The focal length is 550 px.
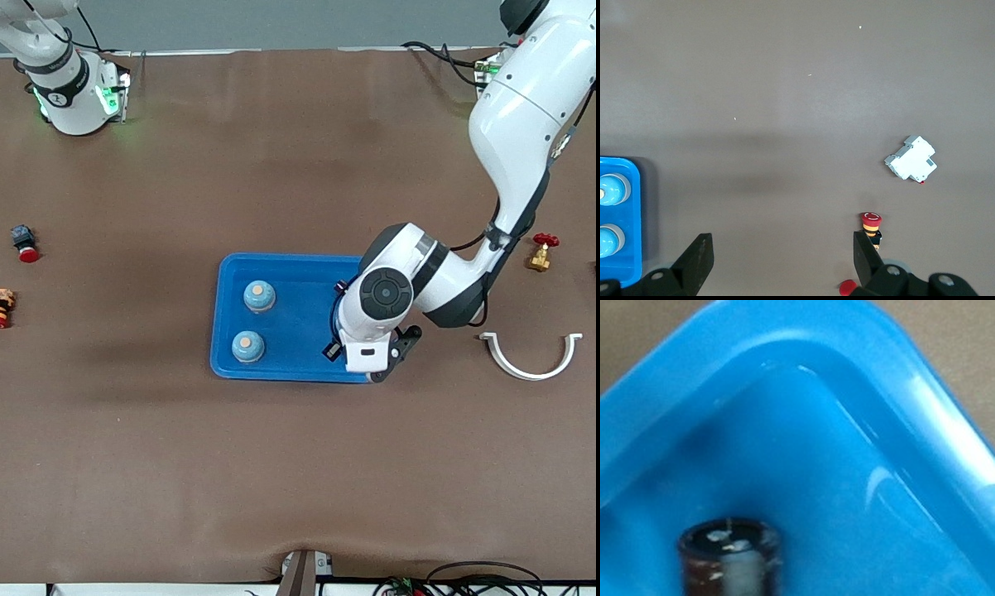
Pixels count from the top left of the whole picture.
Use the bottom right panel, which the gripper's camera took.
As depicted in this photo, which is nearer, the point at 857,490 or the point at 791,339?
the point at 791,339

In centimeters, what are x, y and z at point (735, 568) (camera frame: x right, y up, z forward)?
(-1.7, -3.3, 15.0)

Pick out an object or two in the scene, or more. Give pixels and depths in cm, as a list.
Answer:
- tray floor (900, 565): 17.9 cm

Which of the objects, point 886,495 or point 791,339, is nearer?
point 791,339

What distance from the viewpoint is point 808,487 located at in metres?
0.170

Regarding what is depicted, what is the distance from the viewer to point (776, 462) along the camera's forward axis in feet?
0.548

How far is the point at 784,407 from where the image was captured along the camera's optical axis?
162mm

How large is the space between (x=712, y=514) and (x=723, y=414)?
1.28 inches

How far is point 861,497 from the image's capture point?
0.562 ft

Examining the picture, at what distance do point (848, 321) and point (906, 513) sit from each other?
0.072 metres

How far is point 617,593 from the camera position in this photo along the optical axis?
0.178m

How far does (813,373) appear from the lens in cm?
15.8

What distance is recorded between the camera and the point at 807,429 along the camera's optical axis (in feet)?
0.539

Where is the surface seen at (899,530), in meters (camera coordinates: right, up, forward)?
(0.032, -0.026, 0.175)

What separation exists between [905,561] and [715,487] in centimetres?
6.5

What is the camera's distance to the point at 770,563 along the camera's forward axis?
156 mm

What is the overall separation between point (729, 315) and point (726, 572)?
0.069 meters
